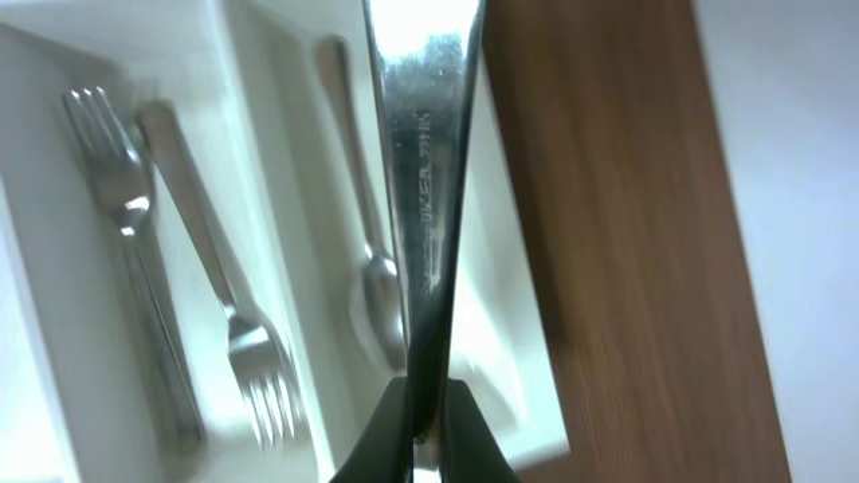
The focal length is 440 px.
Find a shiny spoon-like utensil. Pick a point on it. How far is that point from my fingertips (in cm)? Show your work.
Where the fingertips would meet: pixel (424, 399), depth ≈ 9.5 cm
Shiny spoon-like utensil: pixel (373, 294), depth ≈ 25.2 cm
Forward = object depth - fingertip depth = 25.2 - 9.5 = 15.7 cm
Right of the fingertips ≈ -3.0 cm
Down from the fingertips ≈ -0.3 cm
Distance = √(forward² + right² + down²) = √(15.7² + (-3.0)² + (-0.3)²) = 16.0 cm
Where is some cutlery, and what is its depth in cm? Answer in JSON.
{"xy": [117, 167], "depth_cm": 23.0}
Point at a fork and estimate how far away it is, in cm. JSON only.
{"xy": [263, 369], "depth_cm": 24.3}
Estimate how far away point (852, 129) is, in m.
0.241
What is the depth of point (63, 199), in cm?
21.1
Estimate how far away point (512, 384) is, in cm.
23.4
